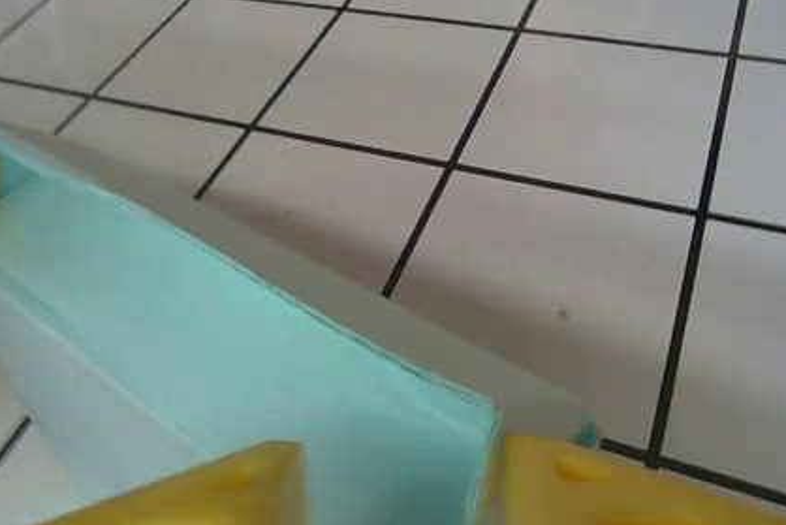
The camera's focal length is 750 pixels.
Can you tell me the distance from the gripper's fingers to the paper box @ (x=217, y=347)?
54 millimetres.
